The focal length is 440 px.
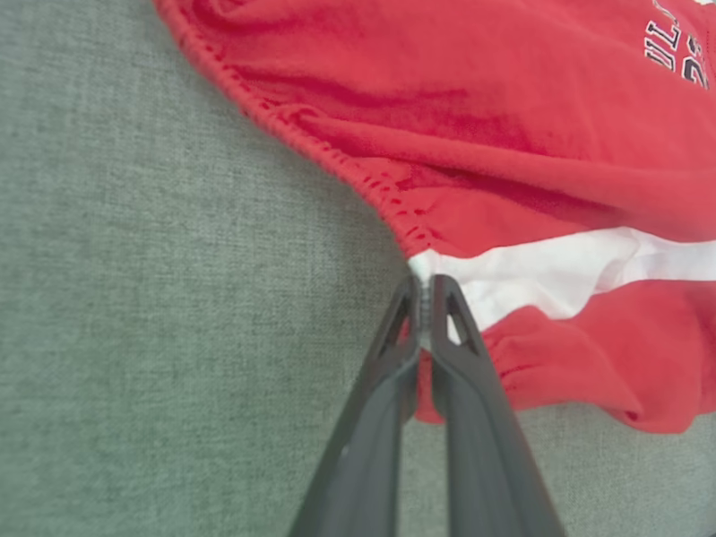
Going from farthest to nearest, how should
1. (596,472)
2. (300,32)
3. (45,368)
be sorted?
1. (596,472)
2. (300,32)
3. (45,368)

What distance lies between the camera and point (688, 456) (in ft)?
0.634

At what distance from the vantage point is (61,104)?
0.375 ft

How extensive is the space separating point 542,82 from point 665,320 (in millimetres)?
116

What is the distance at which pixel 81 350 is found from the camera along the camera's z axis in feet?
0.359

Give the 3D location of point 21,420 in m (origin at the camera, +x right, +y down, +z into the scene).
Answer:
(-0.074, 0.034, 0.104)

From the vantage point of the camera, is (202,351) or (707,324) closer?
(202,351)

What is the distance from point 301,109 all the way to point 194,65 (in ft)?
0.099

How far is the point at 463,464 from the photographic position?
2.51 inches

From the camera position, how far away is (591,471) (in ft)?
0.546

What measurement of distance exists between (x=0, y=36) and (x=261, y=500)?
13.2cm

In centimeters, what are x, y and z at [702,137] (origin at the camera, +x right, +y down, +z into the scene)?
(15.5, -6.0, 17.5)

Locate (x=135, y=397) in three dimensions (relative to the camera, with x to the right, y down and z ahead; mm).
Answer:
(-53, 31, 112)

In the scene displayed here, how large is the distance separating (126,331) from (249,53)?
0.273 ft

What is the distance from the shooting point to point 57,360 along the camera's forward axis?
10.7 centimetres

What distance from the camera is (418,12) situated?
0.436 ft

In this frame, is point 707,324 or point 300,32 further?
point 707,324

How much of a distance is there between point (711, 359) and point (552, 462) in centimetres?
9.4

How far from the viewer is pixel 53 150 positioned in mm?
112

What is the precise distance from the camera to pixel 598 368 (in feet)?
0.445

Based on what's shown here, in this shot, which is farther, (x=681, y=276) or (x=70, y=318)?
(x=681, y=276)

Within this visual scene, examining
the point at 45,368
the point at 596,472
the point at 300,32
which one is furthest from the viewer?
the point at 596,472

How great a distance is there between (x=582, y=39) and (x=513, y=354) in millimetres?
119
